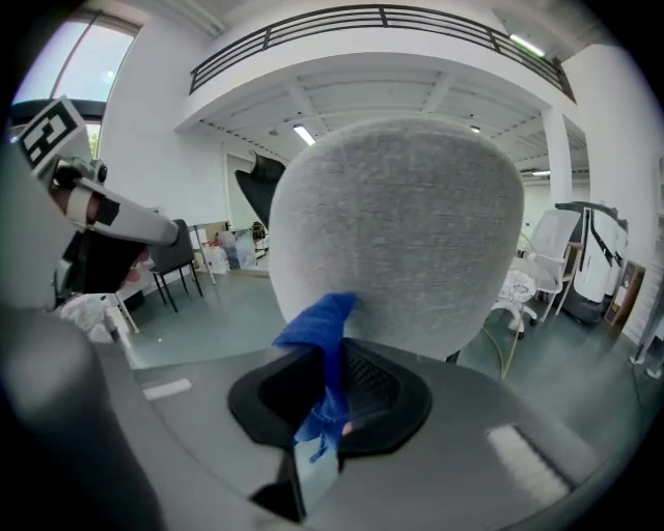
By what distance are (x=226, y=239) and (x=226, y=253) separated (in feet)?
0.928

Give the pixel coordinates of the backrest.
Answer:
[415, 228]

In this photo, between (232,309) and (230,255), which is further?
(230,255)

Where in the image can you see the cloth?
[324,331]

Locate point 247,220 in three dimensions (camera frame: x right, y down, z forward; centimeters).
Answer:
(-223.1, -110.4, 364.1)

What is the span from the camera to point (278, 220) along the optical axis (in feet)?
0.461

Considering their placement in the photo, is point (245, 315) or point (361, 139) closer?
point (361, 139)

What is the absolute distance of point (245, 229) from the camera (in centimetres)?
279.5

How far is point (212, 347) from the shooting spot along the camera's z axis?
0.789 meters

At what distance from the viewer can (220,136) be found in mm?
2205

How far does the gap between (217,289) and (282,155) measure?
4.398m

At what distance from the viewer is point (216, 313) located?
1.133 meters

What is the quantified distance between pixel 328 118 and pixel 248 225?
3.057m

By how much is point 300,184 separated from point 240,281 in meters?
2.114

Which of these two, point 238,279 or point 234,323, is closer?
point 234,323

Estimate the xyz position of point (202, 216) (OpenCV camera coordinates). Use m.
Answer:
(-2.439, -0.876, 2.337)

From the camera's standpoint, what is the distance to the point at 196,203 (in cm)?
215.8

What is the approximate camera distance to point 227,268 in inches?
96.58

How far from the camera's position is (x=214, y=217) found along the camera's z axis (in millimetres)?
2611
